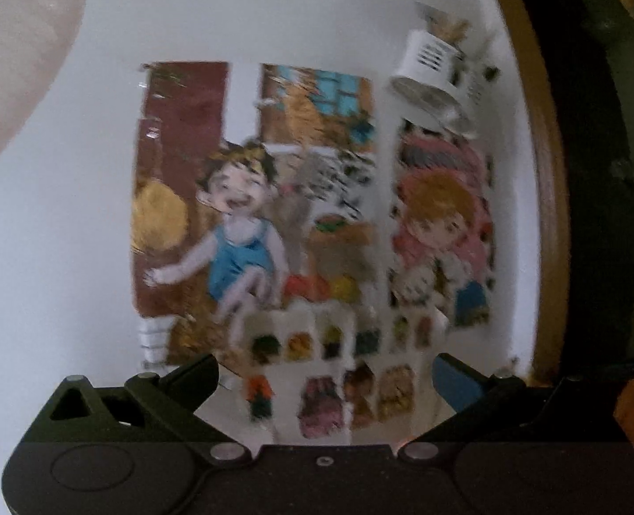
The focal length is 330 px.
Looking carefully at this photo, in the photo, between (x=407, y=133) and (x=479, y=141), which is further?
(x=479, y=141)

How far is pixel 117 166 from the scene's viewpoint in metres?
0.413

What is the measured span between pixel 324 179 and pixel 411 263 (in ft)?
0.681

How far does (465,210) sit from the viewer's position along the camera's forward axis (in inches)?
23.40

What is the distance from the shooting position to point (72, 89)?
1.237 ft

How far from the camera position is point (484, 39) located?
0.600 m

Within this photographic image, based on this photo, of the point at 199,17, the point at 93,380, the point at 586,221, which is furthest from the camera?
the point at 586,221

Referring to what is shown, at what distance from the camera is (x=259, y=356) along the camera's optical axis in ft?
1.570

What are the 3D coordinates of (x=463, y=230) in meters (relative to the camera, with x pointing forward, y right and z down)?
(0.593, 0.280, -0.054)

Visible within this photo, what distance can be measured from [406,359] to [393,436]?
0.158 meters

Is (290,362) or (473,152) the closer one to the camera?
(290,362)

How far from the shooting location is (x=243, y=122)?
1.533 ft

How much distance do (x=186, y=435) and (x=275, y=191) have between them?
0.444 meters

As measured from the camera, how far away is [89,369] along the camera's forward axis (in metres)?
0.400

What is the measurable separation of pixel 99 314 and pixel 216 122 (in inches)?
13.24

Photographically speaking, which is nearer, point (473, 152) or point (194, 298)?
point (194, 298)

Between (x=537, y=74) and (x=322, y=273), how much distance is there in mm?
646

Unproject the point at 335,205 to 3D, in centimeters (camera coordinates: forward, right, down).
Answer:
(51.4, 2.9, -8.1)

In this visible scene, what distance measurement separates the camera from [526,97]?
1.865 ft

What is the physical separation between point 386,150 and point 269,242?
252 millimetres

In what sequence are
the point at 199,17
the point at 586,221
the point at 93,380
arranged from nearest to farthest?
1. the point at 93,380
2. the point at 199,17
3. the point at 586,221

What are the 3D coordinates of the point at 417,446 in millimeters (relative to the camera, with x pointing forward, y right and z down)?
(58, 21, 39)

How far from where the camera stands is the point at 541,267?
573 mm
